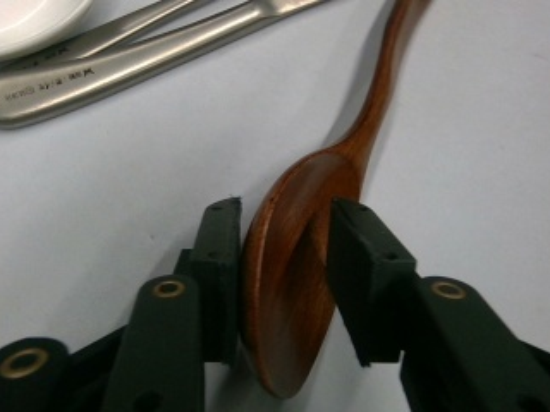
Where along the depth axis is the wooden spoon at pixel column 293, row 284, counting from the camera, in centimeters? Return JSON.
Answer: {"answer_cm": 9.2}
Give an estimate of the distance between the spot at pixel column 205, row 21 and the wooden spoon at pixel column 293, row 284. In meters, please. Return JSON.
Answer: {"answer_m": 0.108}
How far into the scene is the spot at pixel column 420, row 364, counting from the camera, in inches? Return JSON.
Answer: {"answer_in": 2.6}
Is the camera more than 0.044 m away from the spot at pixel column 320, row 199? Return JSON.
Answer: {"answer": true}
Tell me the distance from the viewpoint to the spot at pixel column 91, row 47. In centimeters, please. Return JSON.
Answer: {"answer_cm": 13.2}
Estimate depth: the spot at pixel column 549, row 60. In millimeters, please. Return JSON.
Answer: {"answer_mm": 164}
